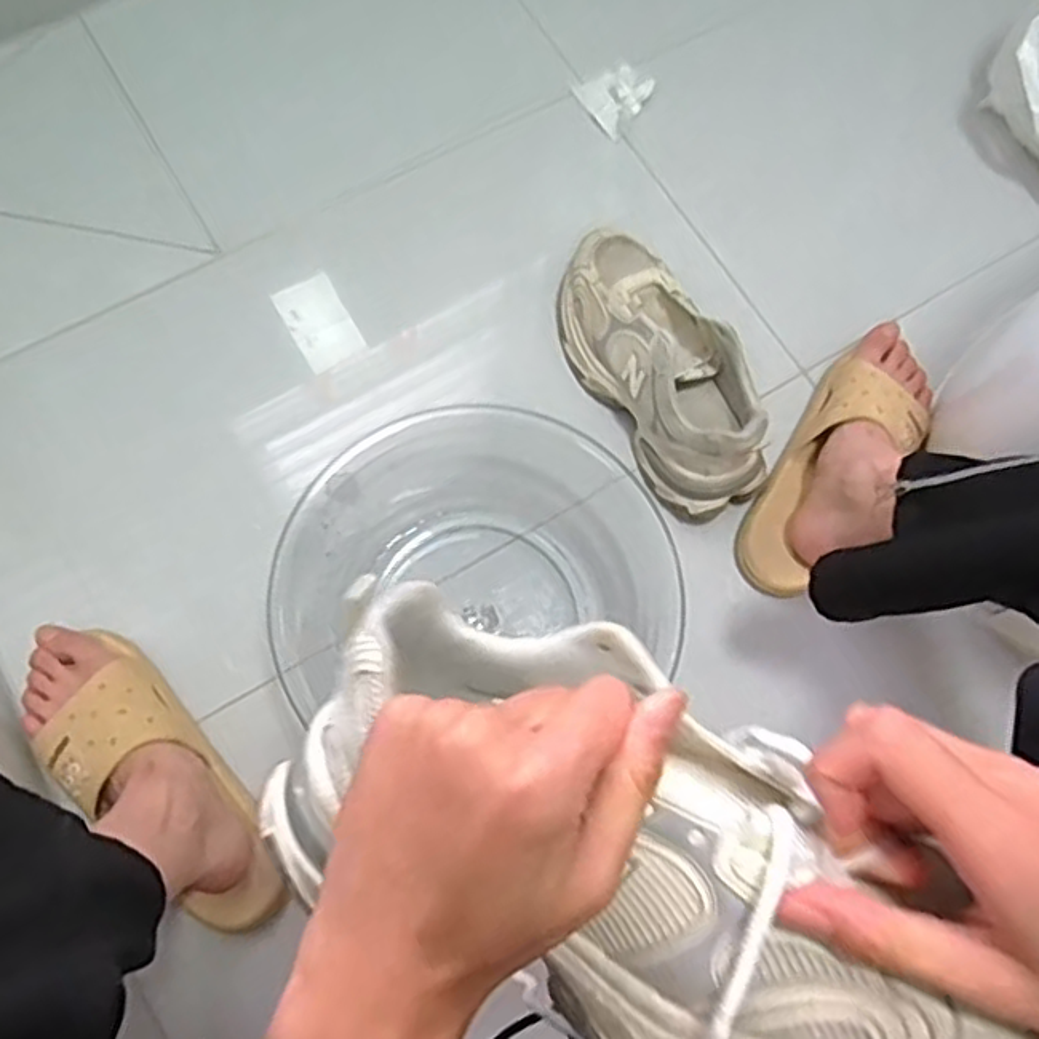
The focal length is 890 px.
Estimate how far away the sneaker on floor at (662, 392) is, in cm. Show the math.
Endpoints: (579, 242), (751, 496)
Real size ≈ 28.1 cm
Apparent size = √((751 - 579)² + (496 - 242)²) = 307 px
Distance = focal length · real size / apparent size = 890 · 28.1 / 307 = 81.5 cm
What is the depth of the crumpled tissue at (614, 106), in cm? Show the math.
Endpoints: (654, 79), (602, 131)
Real size ≈ 7.9 cm
Apparent size = √((654 - 602)² + (131 - 79)²) = 74 px
Distance = focal length · real size / apparent size = 890 · 7.9 / 74 = 95.0 cm
